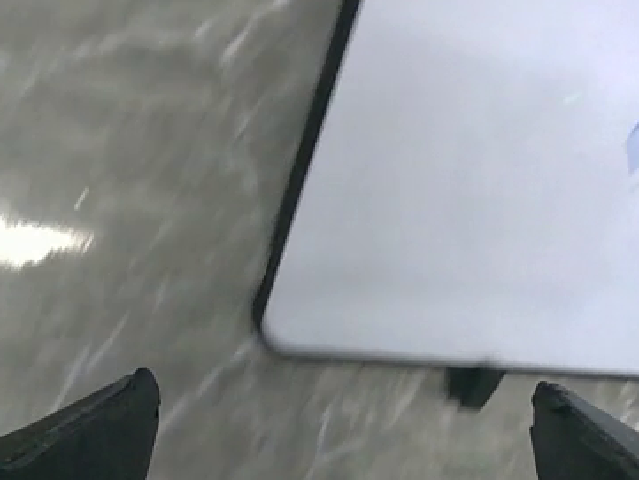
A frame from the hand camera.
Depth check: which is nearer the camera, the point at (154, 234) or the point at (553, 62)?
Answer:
The point at (553, 62)
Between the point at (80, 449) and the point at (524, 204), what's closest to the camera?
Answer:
The point at (80, 449)
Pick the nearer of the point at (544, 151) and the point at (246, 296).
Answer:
The point at (544, 151)
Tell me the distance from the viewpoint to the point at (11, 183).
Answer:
30.9 cm
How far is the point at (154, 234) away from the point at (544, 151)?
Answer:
17.7 cm
